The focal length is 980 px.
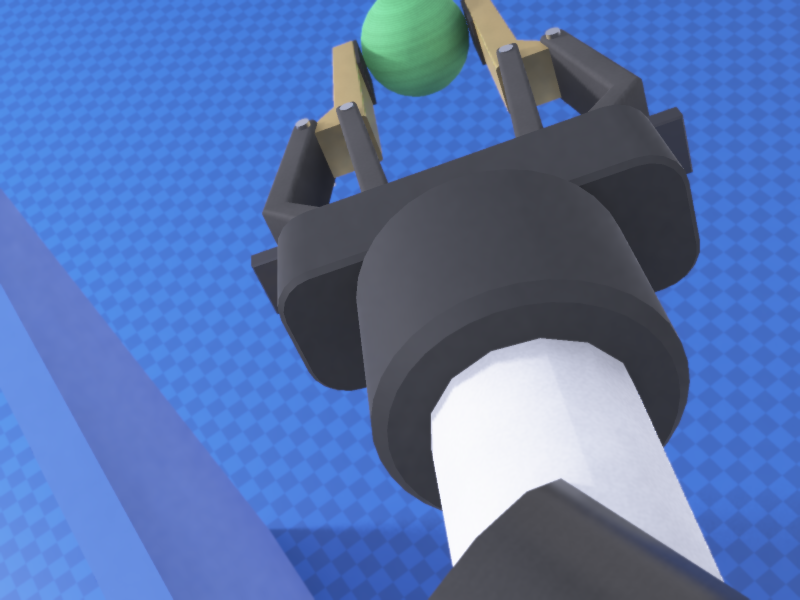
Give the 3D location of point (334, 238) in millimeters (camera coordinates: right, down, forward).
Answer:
(-16, -15, 236)

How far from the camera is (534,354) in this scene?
0.592 feet

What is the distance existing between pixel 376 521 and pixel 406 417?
122.6 centimetres

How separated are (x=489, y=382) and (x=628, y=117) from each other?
0.297ft

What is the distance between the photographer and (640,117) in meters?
0.24

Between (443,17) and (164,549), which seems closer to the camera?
(443,17)

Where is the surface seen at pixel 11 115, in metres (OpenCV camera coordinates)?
(-0.814, -0.386, 2.056)

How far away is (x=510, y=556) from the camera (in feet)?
0.43

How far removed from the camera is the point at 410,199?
0.24 m

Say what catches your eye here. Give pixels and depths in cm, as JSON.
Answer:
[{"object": "ball", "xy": [415, 44], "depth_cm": 34.1}]

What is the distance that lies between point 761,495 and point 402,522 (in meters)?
0.48

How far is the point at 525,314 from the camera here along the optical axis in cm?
18.0

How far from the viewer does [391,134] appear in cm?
181.2

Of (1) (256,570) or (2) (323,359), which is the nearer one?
(2) (323,359)

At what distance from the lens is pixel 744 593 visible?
123.4 cm

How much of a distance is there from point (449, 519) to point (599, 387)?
35 mm

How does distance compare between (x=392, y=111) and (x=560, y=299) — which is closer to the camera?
(x=560, y=299)

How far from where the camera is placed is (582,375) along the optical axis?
0.580 ft
